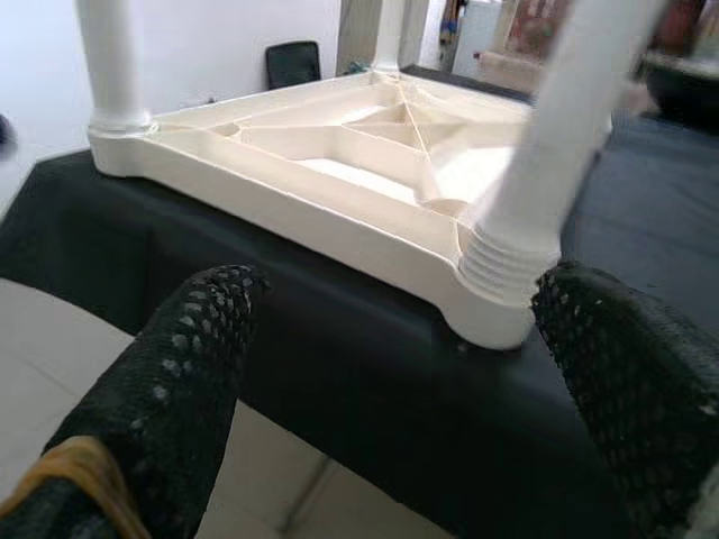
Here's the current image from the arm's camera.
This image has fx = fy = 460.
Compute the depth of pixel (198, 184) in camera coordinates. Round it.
33 centimetres
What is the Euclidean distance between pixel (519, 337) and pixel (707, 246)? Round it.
29 centimetres
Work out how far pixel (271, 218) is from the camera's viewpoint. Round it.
31 centimetres
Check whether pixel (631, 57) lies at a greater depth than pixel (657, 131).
no
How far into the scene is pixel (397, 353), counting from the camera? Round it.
25 centimetres
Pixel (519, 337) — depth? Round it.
24 centimetres
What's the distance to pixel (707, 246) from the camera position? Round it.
41 centimetres
